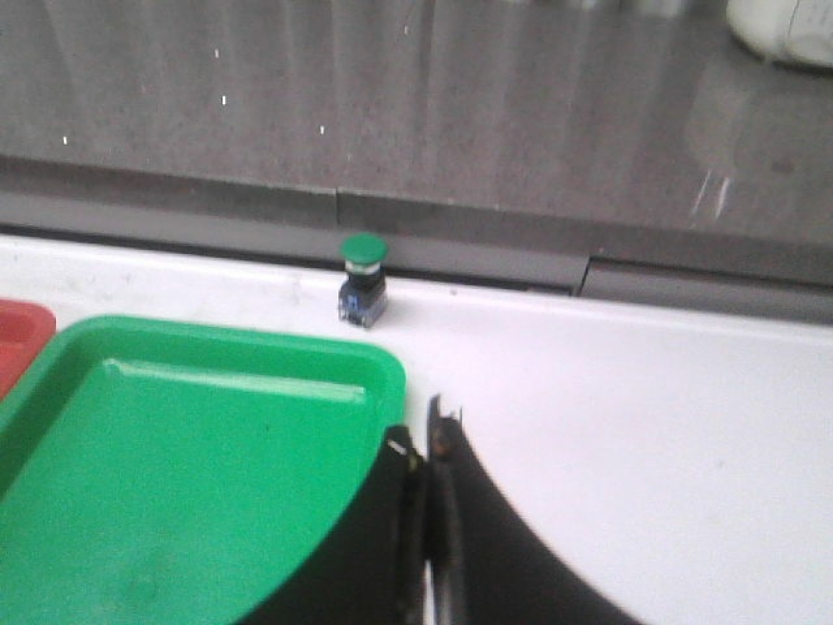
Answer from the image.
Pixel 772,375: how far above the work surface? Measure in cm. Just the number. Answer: 0.0
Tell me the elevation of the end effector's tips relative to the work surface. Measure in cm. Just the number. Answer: 27.8
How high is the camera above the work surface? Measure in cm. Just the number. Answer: 37.7
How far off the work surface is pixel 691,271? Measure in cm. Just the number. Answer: 4.2
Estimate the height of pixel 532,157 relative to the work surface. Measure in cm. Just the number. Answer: 9.2
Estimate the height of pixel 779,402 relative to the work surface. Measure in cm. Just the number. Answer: 0.0
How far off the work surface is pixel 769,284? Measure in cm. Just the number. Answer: 3.7
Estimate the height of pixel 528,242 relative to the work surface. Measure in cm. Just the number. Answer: 6.2
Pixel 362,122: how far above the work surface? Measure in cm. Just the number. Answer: 9.2
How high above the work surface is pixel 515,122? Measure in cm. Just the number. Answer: 9.0
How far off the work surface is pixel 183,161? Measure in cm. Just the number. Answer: 9.3
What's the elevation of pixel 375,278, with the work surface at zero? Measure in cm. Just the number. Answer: 4.7
